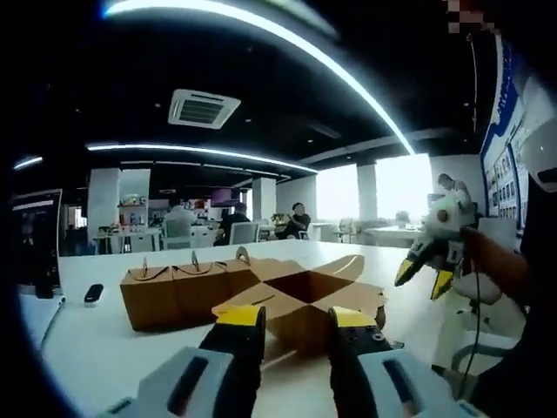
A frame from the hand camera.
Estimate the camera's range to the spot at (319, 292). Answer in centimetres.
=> 29 centimetres.
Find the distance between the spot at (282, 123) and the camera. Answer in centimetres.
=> 293 centimetres.
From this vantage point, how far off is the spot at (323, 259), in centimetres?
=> 74 centimetres.
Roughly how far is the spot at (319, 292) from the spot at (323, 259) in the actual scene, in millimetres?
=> 460 millimetres.
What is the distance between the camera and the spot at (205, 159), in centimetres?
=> 425 centimetres.
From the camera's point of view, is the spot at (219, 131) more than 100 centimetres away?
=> Yes.
